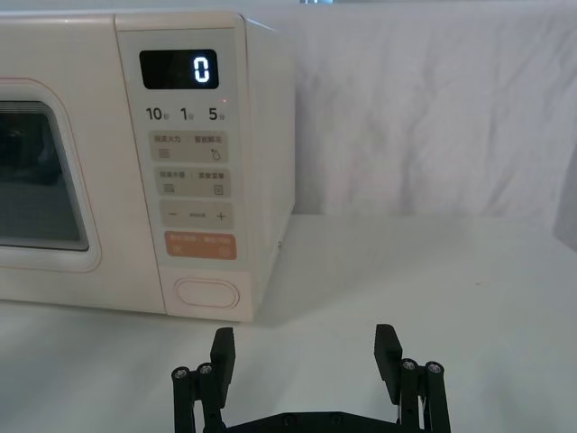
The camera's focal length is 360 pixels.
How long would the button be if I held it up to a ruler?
about 5.6 centimeters
